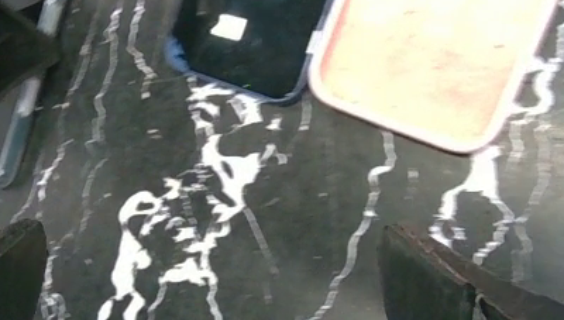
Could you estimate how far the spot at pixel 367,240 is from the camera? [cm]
About 24.4 centimetres.
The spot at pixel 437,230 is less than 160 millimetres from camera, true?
Nope.
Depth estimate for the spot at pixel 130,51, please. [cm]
About 29.0 centimetres.
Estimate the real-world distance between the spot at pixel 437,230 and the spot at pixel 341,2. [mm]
About 96 millimetres.
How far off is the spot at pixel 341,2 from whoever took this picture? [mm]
About 245 millimetres.
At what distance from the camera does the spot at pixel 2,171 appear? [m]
About 0.312 metres.
